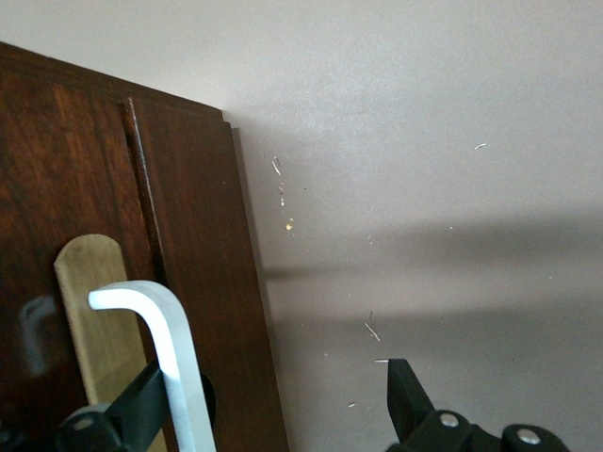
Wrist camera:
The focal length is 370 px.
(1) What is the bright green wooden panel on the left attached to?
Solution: The wooden panel on the left is dark reddish-brown, not bright green, and the photo doesn't show clearly what it is attached to.
(2) Is distance camera to the pale wood plate at 85,320 smaller than 6 cm? (Y/N)
Solution: N
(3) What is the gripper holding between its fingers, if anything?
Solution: It isn't holding anything, as the space between its fingers is empty.
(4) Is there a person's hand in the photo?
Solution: No, there isn't.
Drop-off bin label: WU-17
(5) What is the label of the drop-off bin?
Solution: The drop-off bin's label is WU-17.
